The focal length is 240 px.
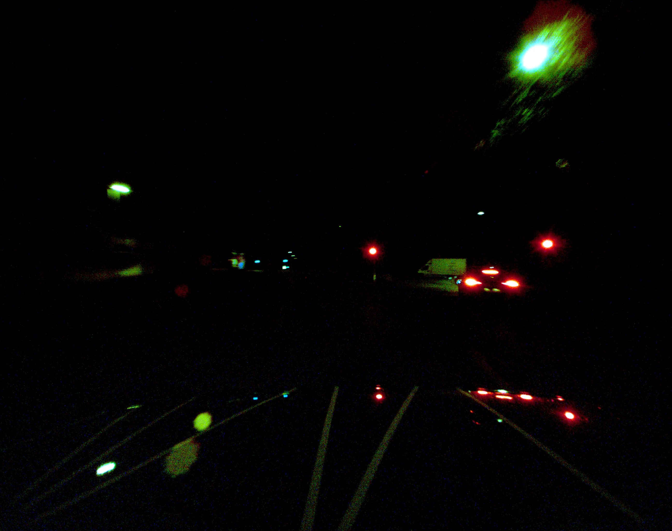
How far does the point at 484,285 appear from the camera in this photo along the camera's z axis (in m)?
8.46

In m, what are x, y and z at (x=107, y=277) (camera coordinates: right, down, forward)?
(-13.23, 0.52, 13.57)

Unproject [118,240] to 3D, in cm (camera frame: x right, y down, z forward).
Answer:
(-1406, -174, 1519)

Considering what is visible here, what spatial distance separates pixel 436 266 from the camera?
33.8 m

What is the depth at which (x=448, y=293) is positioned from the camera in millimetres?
18394

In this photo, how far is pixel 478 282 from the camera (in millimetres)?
8870

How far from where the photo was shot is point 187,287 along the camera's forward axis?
15.8 metres

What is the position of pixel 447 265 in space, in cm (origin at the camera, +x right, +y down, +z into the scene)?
(1545, -37, 3295)

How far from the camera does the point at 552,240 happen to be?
56301 millimetres

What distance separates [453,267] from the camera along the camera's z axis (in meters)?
32.6

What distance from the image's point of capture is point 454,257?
45.4 metres

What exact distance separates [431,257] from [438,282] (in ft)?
53.8

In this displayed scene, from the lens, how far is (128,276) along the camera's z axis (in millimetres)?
16219

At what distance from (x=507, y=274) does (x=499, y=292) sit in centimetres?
4139
